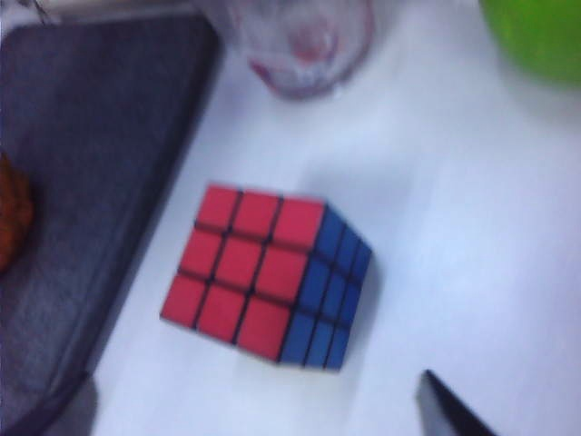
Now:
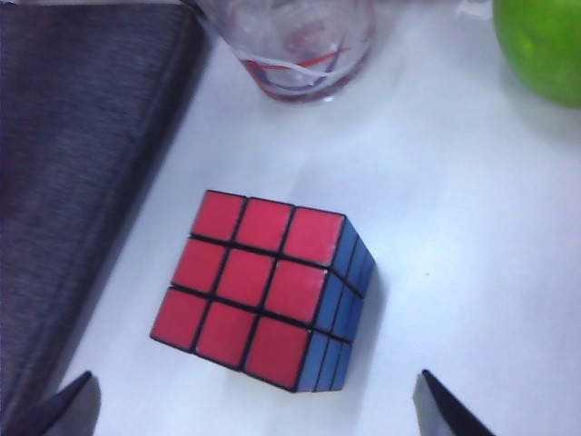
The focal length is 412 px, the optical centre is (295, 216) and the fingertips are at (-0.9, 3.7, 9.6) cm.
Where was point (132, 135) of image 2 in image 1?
[154, 138]
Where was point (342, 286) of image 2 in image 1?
[330, 271]
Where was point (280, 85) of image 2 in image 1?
[285, 86]
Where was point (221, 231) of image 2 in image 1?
[219, 222]
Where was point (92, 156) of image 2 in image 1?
[119, 159]
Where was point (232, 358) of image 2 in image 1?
[227, 333]
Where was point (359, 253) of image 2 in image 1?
[350, 241]
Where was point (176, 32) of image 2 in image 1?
[192, 41]
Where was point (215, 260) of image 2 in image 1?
[214, 248]
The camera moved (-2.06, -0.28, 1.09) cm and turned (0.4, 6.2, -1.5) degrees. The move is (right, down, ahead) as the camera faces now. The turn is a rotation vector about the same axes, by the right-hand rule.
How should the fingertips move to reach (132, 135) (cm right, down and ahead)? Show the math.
Same point in image 1: (154, 138)
Lens distortion: small
Without the rotation = (154, 138) rotated by (-0.4, -6.2, 1.5) degrees = (105, 133)
Disparity in x = 105 - 132 = -27 px
Pixels from centre = 105 - 295 = -190 px
Depth = (focal length × move right - pixels from centre × move ahead) / disparity = (412 × (-2.06) - (-190) × 1.09) / (-27) = (-848.72 - (-207.1)) / (-27) = -641.62 / (-27) = 23.8 cm
Right of the camera = (x - centre x) × depth / focal length = (132 - 295) × 23.8 / 412 = -9.4 cm
Down from the camera = (y - centre y) × depth / focal length = (135 - 216) × 23.8 / 412 = -4.7 cm
Offset = (right, down, depth) - fingertips = (-9.4, -4.7, 23.8) - (-0.9, 3.7, 9.6) = (-8.5, -8.4, 14.2) cm
If I closed now, would that point be between the fingertips? no
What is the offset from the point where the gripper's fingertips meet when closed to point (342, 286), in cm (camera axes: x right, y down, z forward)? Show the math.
Same point in image 1: (330, 271)
Lens distortion: small
Without the rotation = (330, 271) rotated by (-0.4, -6.2, 1.5) degrees = (284, 274)
Disparity in x = 284 - 342 = -58 px
Pixels from centre = 284 - 295 = -11 px
Depth = (focal length × move right - pixels from centre × move ahead) / disparity = (412 × (-2.06) - (-11) × 1.09) / (-58) = (-848.72 - (-11.99)) / (-58) = -836.73 / (-58) = 14.4 cm
Right of the camera = (x - centre x) × depth / focal length = (342 - 295) × 14.4 / 412 = 1.6 cm
Down from the camera = (y - centre y) × depth / focal length = (286 - 216) × 14.4 / 412 = 2.4 cm
Offset = (right, down, depth) - fingertips = (1.6, 2.4, 14.4) - (-0.9, 3.7, 9.6) = (2.5, -1.3, 4.8) cm
If I closed now, would that point be between the fingertips? no
